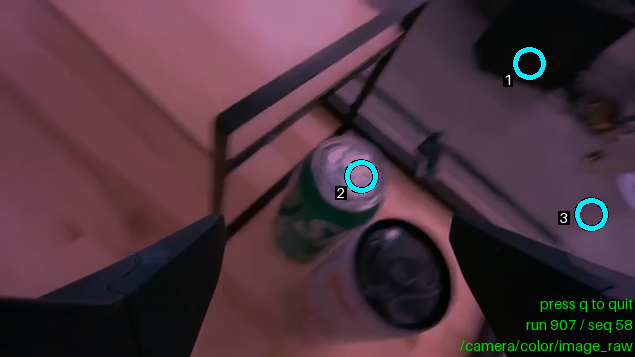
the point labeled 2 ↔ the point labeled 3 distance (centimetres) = 211
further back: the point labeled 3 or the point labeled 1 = point labeled 1
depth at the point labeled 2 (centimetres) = 21
